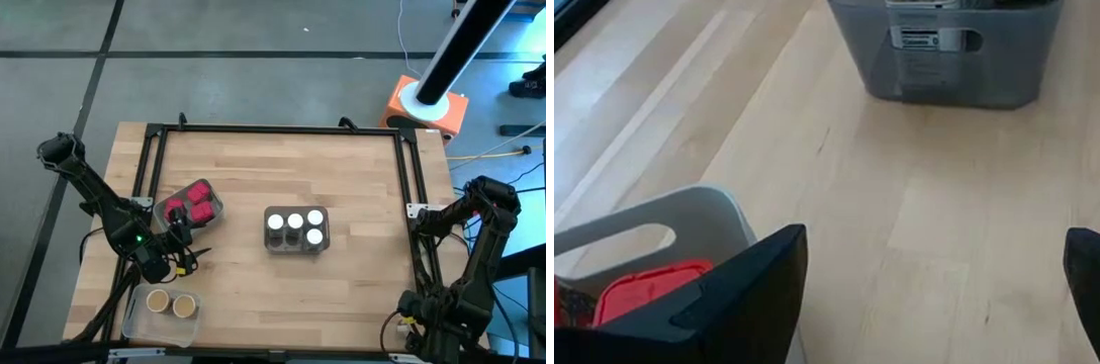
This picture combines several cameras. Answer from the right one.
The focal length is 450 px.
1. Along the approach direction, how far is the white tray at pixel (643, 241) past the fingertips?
15.2 centimeters
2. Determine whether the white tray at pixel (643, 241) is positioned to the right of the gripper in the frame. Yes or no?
no
